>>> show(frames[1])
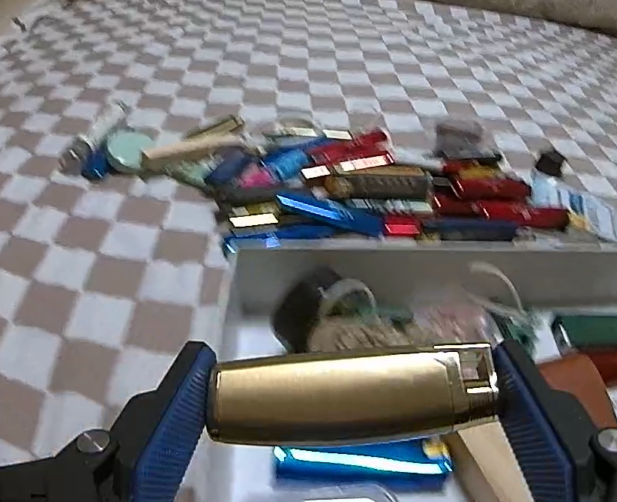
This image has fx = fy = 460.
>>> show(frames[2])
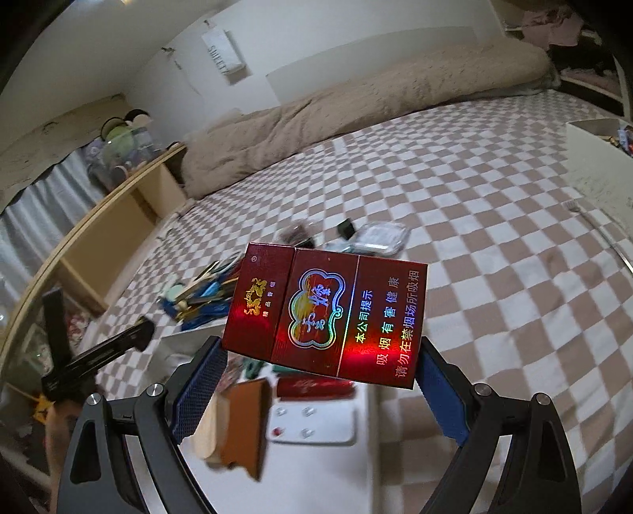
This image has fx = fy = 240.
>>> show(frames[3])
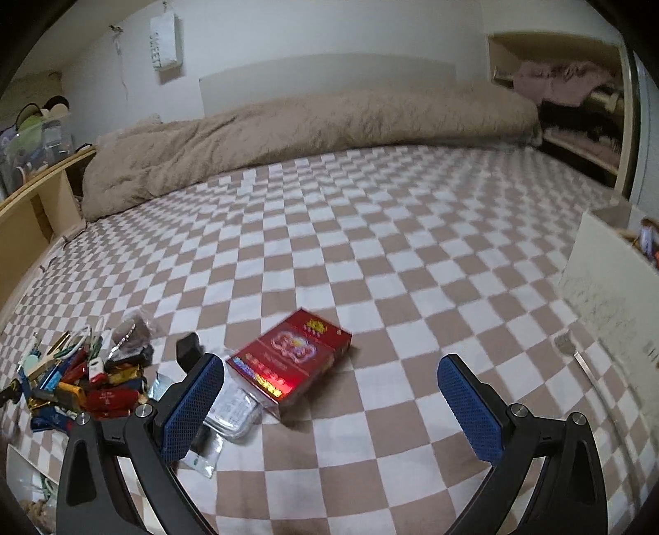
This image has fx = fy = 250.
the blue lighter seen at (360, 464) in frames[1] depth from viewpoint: 0.195 m
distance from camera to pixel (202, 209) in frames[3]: 0.520 m
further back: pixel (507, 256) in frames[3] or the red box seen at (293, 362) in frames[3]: Pixel (507, 256) in frames[3]
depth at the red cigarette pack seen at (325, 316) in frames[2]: 0.101 m
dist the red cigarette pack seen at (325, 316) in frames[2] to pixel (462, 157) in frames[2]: 0.506 m
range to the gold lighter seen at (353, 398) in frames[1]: 0.103 m
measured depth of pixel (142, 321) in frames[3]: 0.238 m
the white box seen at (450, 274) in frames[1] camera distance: 0.267 m
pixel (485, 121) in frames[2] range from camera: 0.491 m
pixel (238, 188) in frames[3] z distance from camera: 0.597 m
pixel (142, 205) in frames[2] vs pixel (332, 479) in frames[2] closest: Pixel (332, 479) in frames[2]
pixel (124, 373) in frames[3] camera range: 0.197 m
